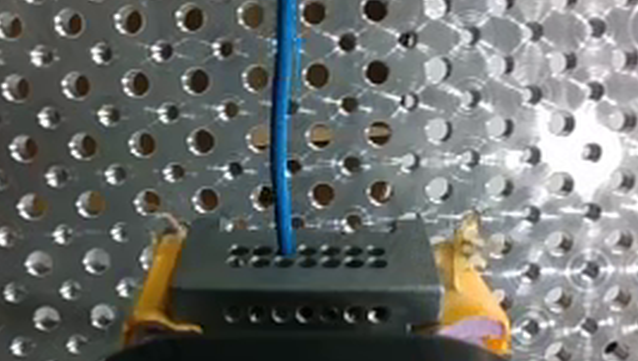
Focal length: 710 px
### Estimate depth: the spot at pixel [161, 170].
The camera is 0.249 m from the spot at pixel [161, 170].

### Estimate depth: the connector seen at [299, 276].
The camera is 0.112 m from the connector seen at [299, 276].

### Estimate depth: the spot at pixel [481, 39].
The camera is 0.246 m from the spot at pixel [481, 39].

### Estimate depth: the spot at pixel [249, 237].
The camera is 0.122 m from the spot at pixel [249, 237].

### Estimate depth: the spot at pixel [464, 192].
The camera is 0.251 m from the spot at pixel [464, 192].

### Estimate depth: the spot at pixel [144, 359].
The camera is 0.082 m from the spot at pixel [144, 359].

